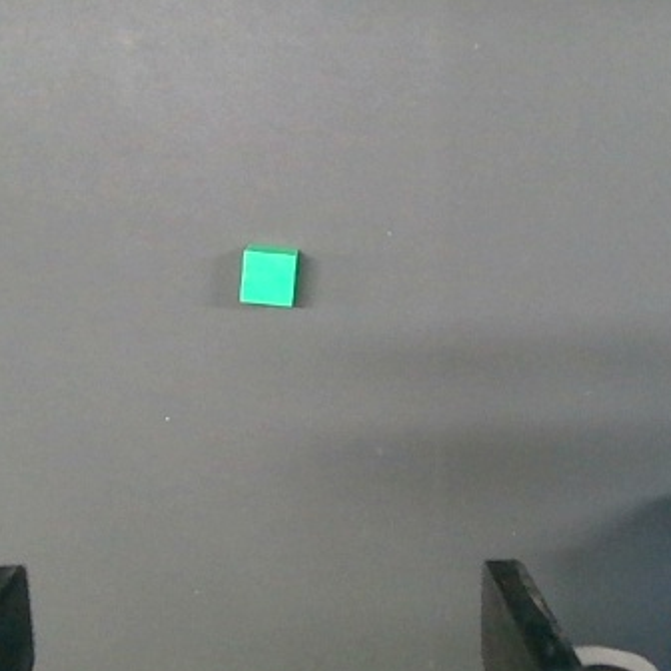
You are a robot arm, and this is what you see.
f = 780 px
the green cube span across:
3.8 centimeters
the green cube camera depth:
54.2 centimeters
